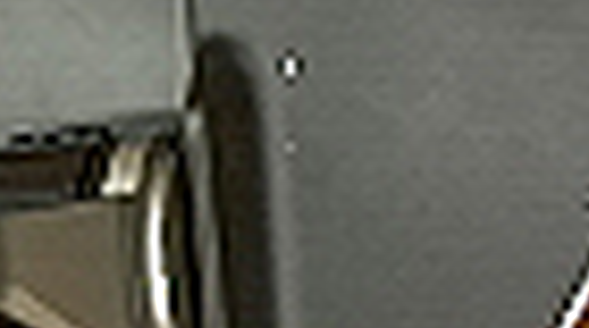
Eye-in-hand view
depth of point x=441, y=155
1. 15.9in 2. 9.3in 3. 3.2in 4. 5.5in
1
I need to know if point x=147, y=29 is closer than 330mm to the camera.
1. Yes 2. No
2
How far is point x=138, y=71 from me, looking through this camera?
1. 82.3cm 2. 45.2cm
2
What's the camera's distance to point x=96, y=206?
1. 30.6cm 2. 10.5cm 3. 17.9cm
1
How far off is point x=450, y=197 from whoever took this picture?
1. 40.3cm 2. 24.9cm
1
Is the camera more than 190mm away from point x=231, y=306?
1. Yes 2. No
1
